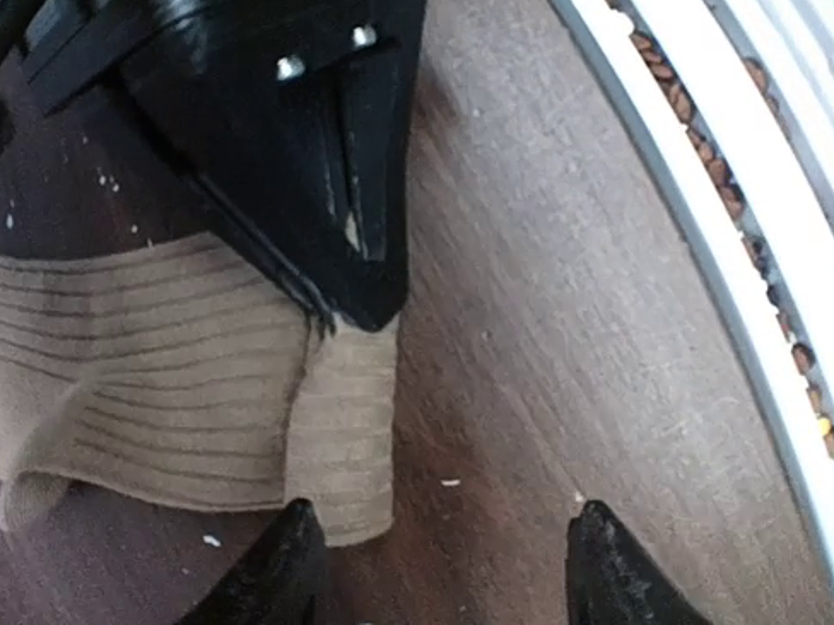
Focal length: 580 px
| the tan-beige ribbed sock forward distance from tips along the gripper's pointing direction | 50 mm. |
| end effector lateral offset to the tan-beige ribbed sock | Left: 81 mm. |
